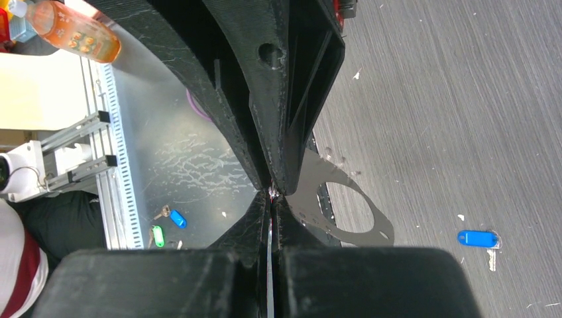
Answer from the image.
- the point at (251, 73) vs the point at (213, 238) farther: the point at (213, 238)
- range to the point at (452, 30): 438 millimeters
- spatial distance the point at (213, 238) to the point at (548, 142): 582 millimeters
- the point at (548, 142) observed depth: 393 millimeters
